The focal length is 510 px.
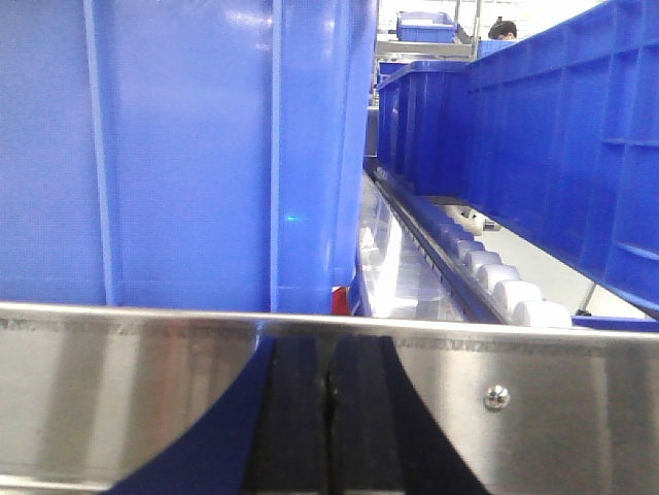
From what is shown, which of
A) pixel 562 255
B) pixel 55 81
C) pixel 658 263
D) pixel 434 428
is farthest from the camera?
pixel 562 255

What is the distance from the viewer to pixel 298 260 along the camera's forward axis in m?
0.23

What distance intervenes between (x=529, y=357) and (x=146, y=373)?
15.7cm

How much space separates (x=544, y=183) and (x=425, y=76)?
0.29 meters

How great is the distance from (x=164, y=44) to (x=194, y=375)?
0.14 m

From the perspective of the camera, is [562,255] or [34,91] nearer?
[34,91]

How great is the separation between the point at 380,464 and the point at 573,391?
169 mm

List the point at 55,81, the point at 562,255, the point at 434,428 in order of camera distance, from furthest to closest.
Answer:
1. the point at 562,255
2. the point at 55,81
3. the point at 434,428

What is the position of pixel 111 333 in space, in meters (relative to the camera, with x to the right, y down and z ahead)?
(-0.084, 0.044, 0.208)

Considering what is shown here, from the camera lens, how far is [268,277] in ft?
0.75

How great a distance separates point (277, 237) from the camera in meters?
0.22

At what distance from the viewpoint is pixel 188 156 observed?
20.9 cm

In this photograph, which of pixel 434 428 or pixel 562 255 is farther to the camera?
pixel 562 255

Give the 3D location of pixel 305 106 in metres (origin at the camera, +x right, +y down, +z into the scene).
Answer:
(-0.005, -0.048, 0.207)

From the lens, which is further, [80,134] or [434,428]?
[80,134]

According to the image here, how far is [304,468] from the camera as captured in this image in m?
0.07

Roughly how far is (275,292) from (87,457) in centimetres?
10.4

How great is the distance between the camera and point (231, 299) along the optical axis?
230mm

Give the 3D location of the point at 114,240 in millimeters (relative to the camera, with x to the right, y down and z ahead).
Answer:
(-87, 7, 220)

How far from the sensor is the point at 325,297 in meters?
0.23

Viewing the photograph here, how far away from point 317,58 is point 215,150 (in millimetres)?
55

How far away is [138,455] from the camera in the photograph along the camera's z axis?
21.3 cm

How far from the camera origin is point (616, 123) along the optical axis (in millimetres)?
288
